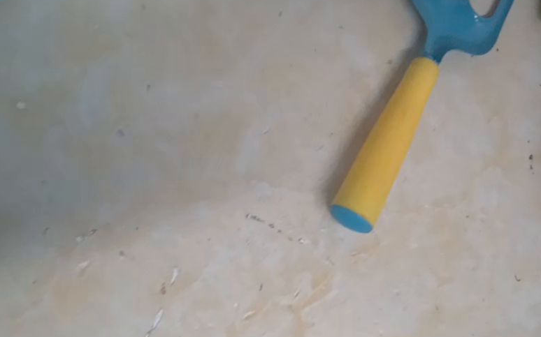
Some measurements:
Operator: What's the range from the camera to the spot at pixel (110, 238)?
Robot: 22 cm
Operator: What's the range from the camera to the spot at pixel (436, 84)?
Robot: 29 cm
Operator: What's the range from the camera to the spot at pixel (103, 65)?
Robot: 23 cm
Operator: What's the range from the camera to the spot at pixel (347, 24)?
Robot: 27 cm
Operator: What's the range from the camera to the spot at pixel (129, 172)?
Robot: 23 cm
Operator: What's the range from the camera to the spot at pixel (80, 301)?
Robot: 21 cm
